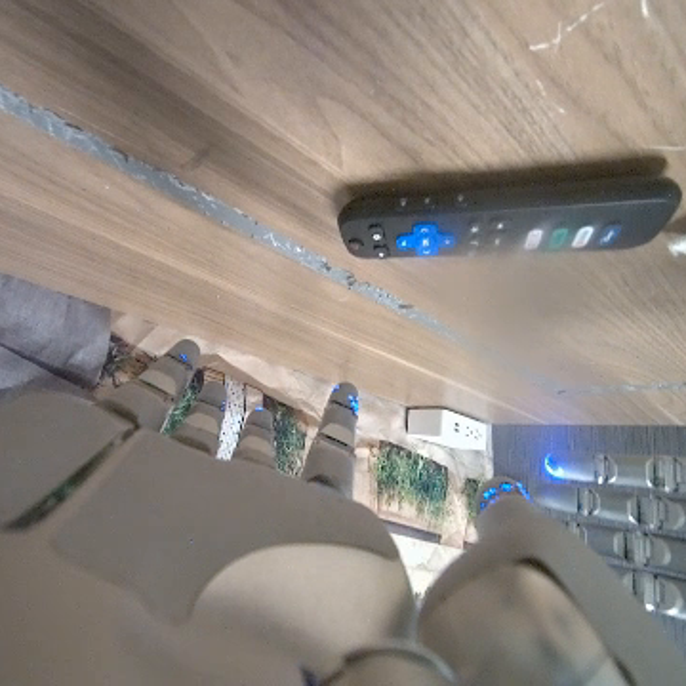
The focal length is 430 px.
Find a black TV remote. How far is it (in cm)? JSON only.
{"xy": [610, 212], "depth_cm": 16.9}
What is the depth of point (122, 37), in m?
0.15
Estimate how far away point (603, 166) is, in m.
0.17
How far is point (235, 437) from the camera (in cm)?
51.2
